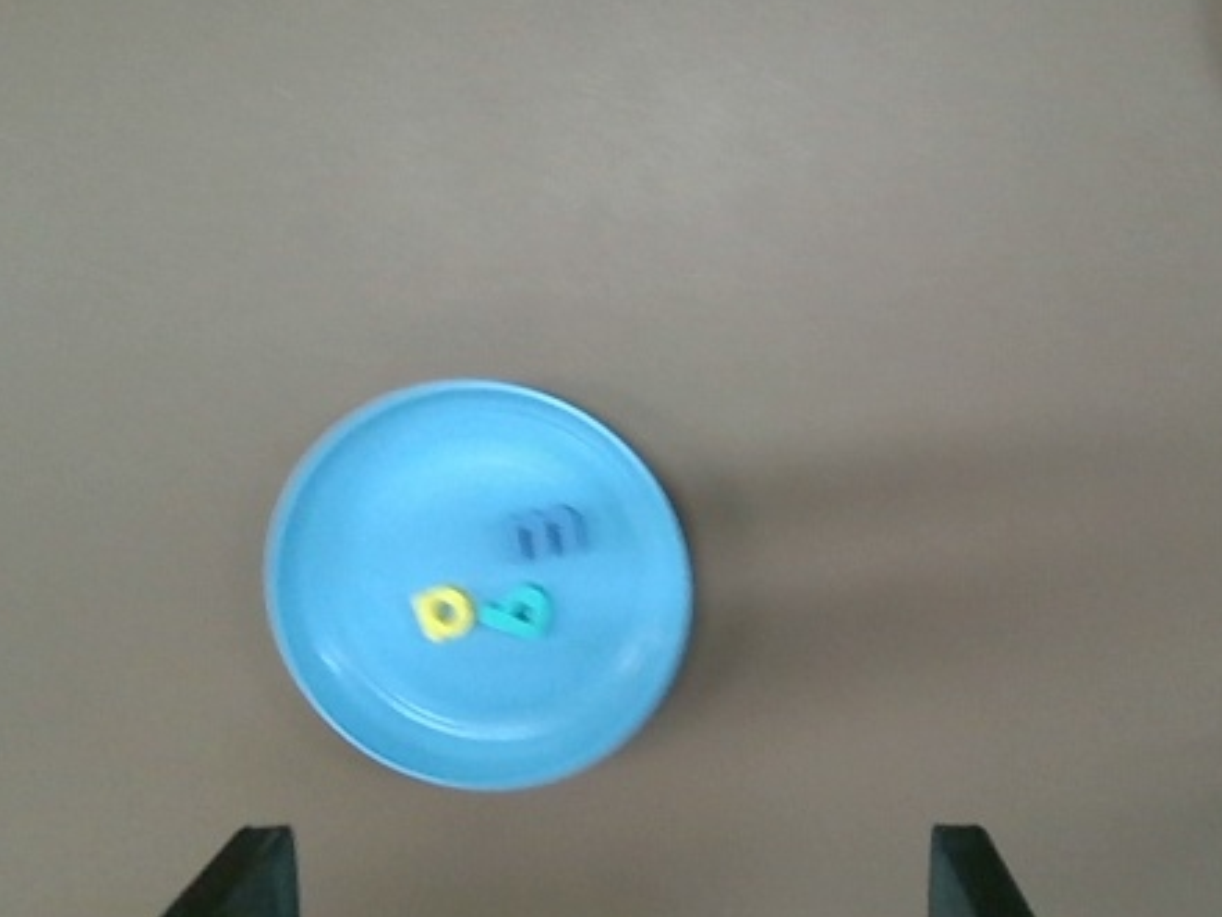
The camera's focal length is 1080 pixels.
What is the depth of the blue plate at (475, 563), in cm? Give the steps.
True span ≈ 20.0 cm
Edge pixels: (267, 585), (691, 585)
Span in pixels = 691 - 267 = 424 px
Depth = focal length × true span / span in pixels = 1080 × 20.0 / 424 = 50.9 cm
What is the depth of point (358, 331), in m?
0.512
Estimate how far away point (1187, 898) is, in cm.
55.1
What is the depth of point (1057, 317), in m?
0.510
